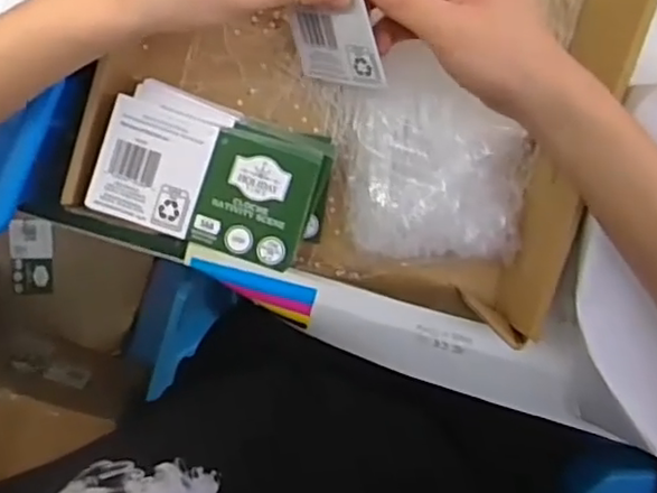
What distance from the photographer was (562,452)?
2.524 feet

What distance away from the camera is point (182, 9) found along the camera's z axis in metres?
0.351

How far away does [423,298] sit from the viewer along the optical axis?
1.540 feet

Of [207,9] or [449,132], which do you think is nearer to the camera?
[207,9]

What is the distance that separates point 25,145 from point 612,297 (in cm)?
35.0

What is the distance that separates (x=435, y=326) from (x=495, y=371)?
0.202 ft

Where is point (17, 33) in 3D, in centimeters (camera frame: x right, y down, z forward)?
(-14.9, -10.2, 33.9)

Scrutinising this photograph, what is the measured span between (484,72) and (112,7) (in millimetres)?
191

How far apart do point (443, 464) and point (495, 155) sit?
42.3 centimetres

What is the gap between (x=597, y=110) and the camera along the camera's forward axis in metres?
0.365

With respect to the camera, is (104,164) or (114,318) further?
(114,318)

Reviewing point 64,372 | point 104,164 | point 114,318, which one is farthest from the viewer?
point 114,318

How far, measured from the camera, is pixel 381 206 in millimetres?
463

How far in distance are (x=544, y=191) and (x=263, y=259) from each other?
0.585 feet

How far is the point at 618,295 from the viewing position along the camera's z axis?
0.433m

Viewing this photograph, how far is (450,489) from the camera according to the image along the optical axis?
75.6cm

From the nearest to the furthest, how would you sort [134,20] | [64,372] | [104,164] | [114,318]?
[134,20]
[104,164]
[64,372]
[114,318]

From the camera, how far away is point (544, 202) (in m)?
0.451

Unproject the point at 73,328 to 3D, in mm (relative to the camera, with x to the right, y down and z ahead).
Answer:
(-434, 140, 1223)

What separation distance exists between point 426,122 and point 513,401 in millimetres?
216

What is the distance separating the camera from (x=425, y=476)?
770 mm

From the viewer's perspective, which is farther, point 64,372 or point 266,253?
point 64,372

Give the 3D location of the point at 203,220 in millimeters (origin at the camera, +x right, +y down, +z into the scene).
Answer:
(-75, -16, 428)
